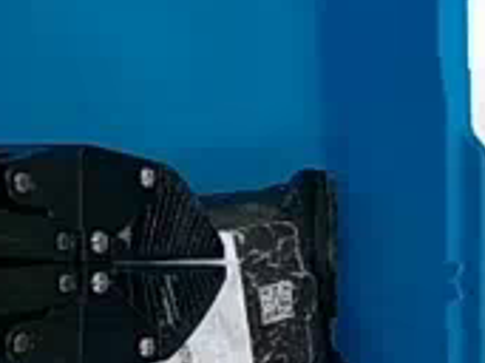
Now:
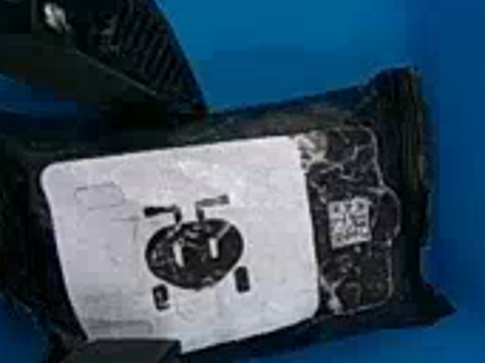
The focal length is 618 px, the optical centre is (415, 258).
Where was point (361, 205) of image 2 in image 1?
[285, 287]
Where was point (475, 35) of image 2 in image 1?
[387, 145]
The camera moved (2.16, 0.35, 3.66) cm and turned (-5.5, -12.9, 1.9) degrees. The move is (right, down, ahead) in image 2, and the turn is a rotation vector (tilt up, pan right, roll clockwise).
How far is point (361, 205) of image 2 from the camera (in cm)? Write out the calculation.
In image 1: (285, 287)
Lens distortion: small
Corrected for the turn = (285, 287) rotated by (5.5, 12.9, -1.9) degrees = (426, 229)
Parallax in x = 426 - 361 = 65 px
Pixels from centre = 426 - 415 = 11 px
Depth = (focal length · move right - pixels from centre · move ahead) / parallax = (618 · 2.16 - 11 · 3.66) / 65 = (1334.88 - 40.26) / 65 = 1294.62 / 65 = 19.9 cm
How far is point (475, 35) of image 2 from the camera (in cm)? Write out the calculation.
In image 1: (387, 145)
Lens distortion: small
Corrected for the turn = (387, 145) rotated by (5.5, 12.9, -1.9) degrees = (523, 79)
Parallax in x = 523 - 475 = 48 px
Pixels from centre = 523 - 415 = 108 px
Depth = (focal length · move right - pixels from centre · move ahead) / parallax = (618 · 2.16 - 108 · 3.66) / 48 = (1334.88 - 395.28) / 48 = 939.6 / 48 = 19.6 cm
